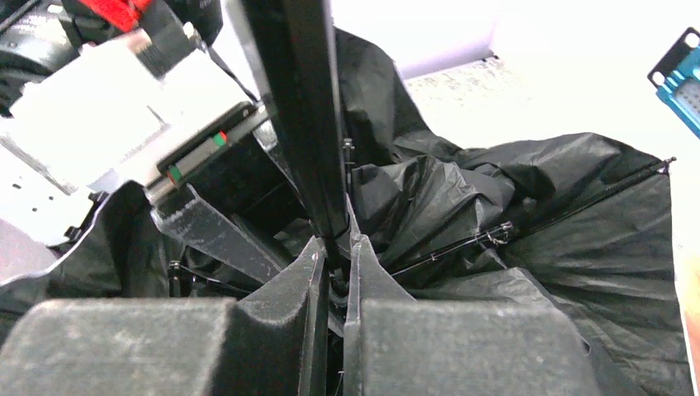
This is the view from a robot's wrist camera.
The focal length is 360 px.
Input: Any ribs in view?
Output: yes
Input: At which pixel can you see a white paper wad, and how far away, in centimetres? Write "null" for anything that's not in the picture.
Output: null
